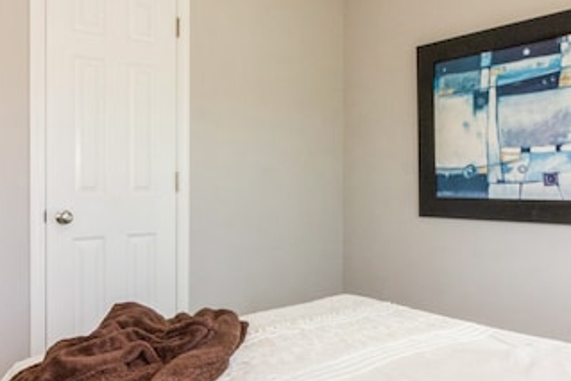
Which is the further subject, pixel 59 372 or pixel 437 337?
pixel 437 337

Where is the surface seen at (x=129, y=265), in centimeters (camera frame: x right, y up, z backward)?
(-77, -37, -274)

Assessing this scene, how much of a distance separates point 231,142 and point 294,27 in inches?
33.1

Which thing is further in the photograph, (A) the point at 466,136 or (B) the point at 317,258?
(B) the point at 317,258

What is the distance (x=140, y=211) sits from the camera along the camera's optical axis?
9.08 ft

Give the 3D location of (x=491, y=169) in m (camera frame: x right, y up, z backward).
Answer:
(1.02, 0.11, -2.80)

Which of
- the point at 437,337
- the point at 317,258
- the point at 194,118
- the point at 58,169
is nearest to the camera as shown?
the point at 437,337

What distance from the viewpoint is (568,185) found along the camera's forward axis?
8.25ft

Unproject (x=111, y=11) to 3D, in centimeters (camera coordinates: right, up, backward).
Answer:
(-83, 85, -265)

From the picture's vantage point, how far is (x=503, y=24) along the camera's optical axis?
9.08ft

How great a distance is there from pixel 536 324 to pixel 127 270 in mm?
1988

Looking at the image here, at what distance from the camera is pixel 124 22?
2.69 metres

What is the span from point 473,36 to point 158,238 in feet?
6.24

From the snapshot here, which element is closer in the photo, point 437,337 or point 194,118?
point 437,337

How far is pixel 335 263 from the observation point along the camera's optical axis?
3.60 metres

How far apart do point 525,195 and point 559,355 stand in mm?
1237

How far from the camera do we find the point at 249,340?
167 cm

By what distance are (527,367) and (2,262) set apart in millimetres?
2048

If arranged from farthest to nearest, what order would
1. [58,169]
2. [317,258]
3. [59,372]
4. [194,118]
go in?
[317,258], [194,118], [58,169], [59,372]

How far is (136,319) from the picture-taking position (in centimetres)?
155

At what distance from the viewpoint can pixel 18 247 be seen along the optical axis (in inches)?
94.2

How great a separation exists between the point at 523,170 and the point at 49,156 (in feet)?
7.21

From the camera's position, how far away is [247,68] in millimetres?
3175
